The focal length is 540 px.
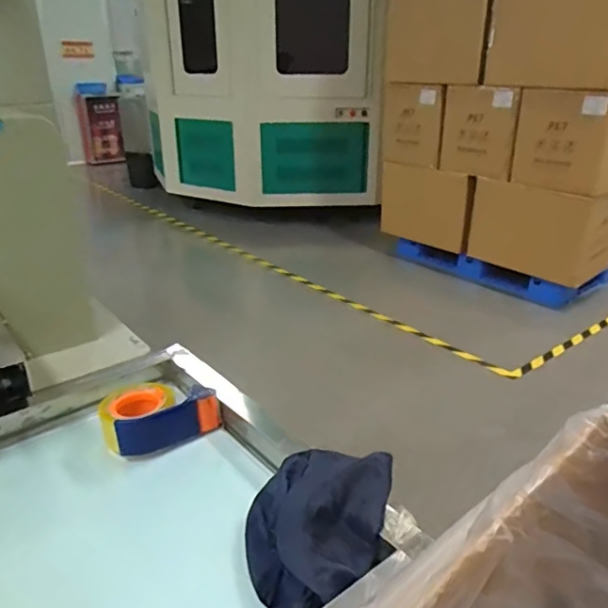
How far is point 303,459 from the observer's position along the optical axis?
0.665m

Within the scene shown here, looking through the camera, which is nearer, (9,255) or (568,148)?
(9,255)

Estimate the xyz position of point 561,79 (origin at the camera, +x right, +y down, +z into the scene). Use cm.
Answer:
(99.5, -86.8, 210.1)

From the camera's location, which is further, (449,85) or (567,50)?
(449,85)

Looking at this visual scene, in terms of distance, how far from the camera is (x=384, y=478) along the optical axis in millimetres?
609

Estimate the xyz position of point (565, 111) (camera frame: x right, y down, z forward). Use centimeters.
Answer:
(102.6, -75.6, 213.4)

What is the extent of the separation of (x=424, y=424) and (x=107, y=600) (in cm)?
129.7

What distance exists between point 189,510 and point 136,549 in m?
0.086

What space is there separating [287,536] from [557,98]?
2.137m

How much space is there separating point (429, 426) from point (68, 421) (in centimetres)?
130.1

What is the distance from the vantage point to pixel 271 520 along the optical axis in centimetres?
58.7

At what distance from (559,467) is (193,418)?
53.4 cm

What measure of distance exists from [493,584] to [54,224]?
98.2 centimetres

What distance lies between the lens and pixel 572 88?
2.065 metres

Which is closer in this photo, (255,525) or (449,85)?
(255,525)

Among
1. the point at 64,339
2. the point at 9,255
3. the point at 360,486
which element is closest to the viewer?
the point at 360,486

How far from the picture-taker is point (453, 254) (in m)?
2.856

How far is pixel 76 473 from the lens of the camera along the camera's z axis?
2.427ft

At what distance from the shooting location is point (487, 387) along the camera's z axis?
73.53 inches

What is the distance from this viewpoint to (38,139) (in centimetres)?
95.3

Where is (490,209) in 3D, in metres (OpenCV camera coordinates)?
(0.887, -0.449, 2.580)

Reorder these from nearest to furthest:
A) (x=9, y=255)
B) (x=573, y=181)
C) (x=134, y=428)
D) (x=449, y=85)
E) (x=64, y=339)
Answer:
(x=134, y=428)
(x=9, y=255)
(x=64, y=339)
(x=573, y=181)
(x=449, y=85)

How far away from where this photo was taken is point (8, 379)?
762 mm
